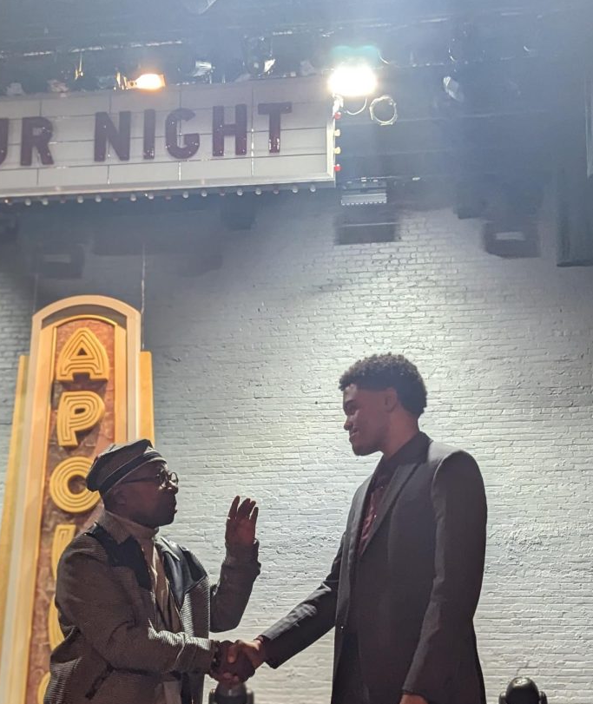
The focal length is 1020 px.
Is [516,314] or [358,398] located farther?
[516,314]

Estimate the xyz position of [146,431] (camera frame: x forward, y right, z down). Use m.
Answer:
(7.07, -1.04, 0.55)

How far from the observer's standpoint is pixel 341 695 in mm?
2701

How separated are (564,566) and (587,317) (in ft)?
6.30

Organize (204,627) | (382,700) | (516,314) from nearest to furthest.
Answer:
(382,700) → (204,627) → (516,314)

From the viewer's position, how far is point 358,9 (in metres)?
6.96

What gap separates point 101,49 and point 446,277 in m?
3.11

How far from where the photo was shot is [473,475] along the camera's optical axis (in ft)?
8.80

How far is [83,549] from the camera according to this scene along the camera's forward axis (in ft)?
9.45

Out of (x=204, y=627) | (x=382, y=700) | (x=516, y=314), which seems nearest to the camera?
(x=382, y=700)

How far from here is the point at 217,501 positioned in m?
7.78

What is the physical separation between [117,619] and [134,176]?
4.41 metres

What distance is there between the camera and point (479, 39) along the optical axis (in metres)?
6.98

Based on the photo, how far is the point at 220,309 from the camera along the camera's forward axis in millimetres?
8274

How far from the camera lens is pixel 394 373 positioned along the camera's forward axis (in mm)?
2928

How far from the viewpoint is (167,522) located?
3.07 meters

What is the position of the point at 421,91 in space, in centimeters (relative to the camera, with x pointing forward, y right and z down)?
(789, 96, -201)

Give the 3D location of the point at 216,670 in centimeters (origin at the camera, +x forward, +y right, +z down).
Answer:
(302, -24, 95)

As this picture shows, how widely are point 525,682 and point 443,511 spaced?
4.69 metres

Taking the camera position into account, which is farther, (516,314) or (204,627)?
(516,314)

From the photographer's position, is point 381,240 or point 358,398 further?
point 381,240

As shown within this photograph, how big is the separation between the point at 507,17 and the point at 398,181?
1.77 m

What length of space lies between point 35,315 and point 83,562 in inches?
190
